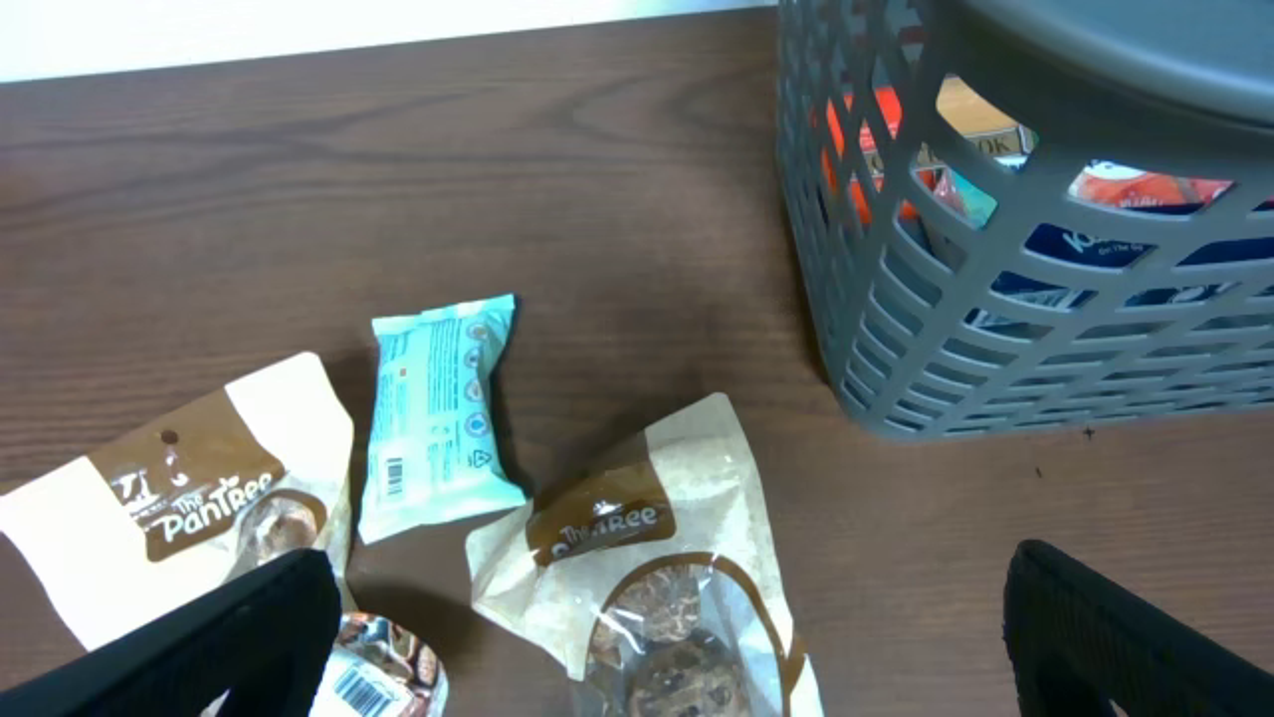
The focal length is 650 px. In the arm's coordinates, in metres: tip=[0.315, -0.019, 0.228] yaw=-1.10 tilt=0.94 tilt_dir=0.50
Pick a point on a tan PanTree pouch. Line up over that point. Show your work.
Tan PanTree pouch: pixel (626, 568)
Where the gripper would land: (659, 657)
Error right in the picture ≈ -0.015 m
Error up in the picture ≈ 0.035 m
Picture right, in the arm's axes = (cos(yaw), sin(yaw)) = (cos(-1.10), sin(-1.10)) = (0.454, -0.891)
Picture up, in the arm's axes = (-sin(yaw), cos(yaw)) = (0.891, 0.454)
Move = error right × picture right + error up × picture up = -0.015 × (0.454, -0.891) + 0.035 × (0.891, 0.454) = (0.024, 0.029) m
Target = tip + move = (0.315, -0.019) + (0.024, 0.029) = (0.339, 0.010) m
Length of the move = √(0.024² + 0.029²) = 0.038 m
Already lined up (within 0.02 m)? 0.038 ≥ 0.02, so no
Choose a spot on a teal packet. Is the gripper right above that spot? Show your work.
Teal packet: pixel (434, 475)
Where the gripper would land: (659, 657)
Error right in the picture ≈ -0.112 m
Error up in the picture ≈ 0.083 m
Picture right, in the arm's axes = (cos(yaw), sin(yaw)) = (cos(-1.10), sin(-1.10)) = (0.454, -0.891)
Picture up, in the arm's axes = (-sin(yaw), cos(yaw)) = (0.891, 0.454)
Move = error right × picture right + error up × picture up = -0.112 × (0.454, -0.891) + 0.083 × (0.891, 0.454) = (0.023, 0.137) m
Target = tip + move = (0.315, -0.019) + (0.023, 0.137) = (0.338, 0.118) m
Length of the move = √(0.023² + 0.137²) = 0.139 m
Lined up (within 0.02 m)? 0.139 ≥ 0.02, so no
